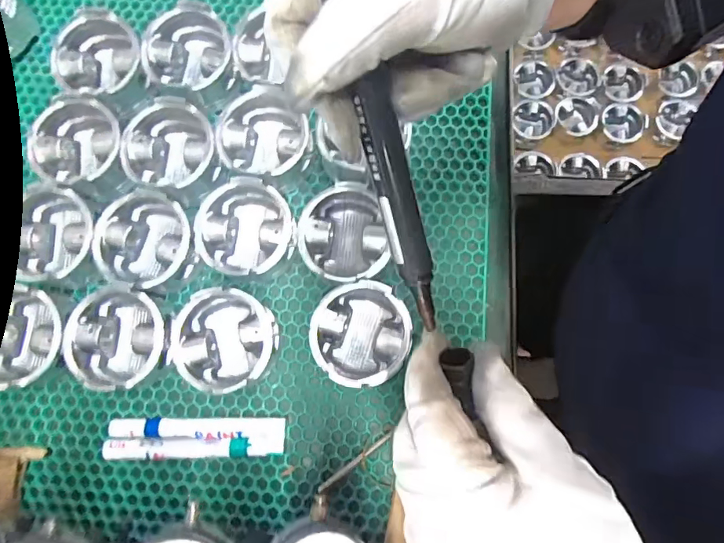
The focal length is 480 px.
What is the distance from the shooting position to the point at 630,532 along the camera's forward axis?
170 millimetres

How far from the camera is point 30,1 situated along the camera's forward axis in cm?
48.9

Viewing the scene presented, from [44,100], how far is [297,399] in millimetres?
384

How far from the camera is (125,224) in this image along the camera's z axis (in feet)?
1.313

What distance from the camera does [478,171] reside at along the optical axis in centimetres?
43.1

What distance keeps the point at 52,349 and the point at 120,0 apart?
1.155ft

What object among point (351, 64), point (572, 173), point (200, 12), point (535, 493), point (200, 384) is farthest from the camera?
point (572, 173)

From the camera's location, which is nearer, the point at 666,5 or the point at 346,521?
the point at 666,5

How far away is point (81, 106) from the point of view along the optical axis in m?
0.416

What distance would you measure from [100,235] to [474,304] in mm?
319

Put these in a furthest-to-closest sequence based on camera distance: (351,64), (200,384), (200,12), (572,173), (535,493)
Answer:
(572,173)
(200,12)
(200,384)
(535,493)
(351,64)

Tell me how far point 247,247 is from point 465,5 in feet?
1.291

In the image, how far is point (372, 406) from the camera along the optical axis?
40.1cm

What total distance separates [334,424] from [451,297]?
0.148 m

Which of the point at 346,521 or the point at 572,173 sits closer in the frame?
the point at 346,521

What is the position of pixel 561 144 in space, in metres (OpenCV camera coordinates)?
(0.397, -0.252, 0.950)

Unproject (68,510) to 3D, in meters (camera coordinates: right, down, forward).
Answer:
(-0.245, 0.200, 0.399)

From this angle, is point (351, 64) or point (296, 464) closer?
point (351, 64)

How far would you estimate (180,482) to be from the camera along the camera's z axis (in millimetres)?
400

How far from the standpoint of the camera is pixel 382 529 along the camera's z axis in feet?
1.264

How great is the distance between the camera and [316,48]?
0.146 meters

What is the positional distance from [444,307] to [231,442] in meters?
0.210

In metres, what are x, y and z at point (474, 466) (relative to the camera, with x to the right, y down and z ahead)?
(0.042, 0.073, 0.178)
